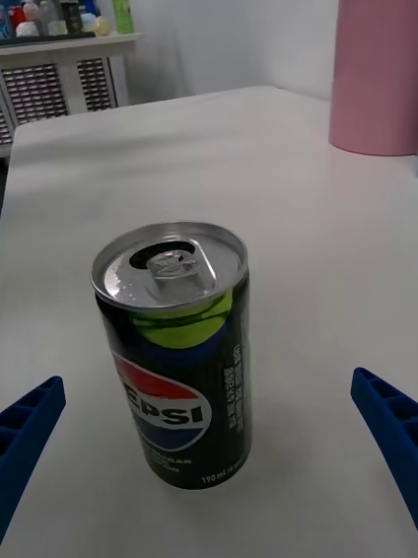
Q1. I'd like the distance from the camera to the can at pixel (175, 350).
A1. Around 11.8 centimeters.

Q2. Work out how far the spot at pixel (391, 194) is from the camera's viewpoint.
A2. Somewhere near 39.3 centimeters.

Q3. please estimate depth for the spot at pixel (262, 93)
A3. 89.0 centimeters, roughly.

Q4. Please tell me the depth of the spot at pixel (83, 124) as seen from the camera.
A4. Maybe 74.8 centimeters.

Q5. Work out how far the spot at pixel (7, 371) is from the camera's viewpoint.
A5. 23.0 centimeters or so.

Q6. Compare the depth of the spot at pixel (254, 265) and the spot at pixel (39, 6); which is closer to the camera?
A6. The spot at pixel (254, 265), I think.

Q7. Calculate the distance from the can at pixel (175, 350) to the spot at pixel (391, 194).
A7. About 35.5 centimeters apart.

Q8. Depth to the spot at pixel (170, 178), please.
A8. Depth: 47.2 centimeters.

